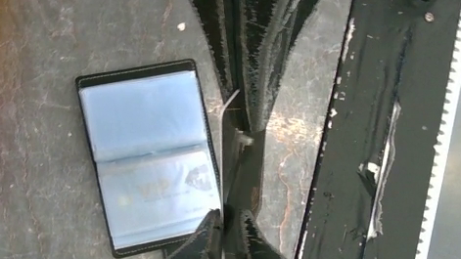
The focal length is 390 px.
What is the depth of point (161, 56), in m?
0.339
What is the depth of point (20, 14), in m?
0.321
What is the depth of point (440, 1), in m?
0.383
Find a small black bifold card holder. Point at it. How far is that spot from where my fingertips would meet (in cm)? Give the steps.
Where the fingertips would meet: at (227, 218), depth ≈ 14.9 cm
Small black bifold card holder: at (145, 119), depth ≈ 32.6 cm
Ahead = object depth - fingertip depth = 32.6 - 14.9 = 17.7 cm
Right of the fingertips ≈ -7.2 cm
Down from the fingertips ≈ -6.0 cm
Distance = √(ahead² + right² + down²) = √(17.7² + (-7.2)² + (-6.0)²) = 20.0 cm
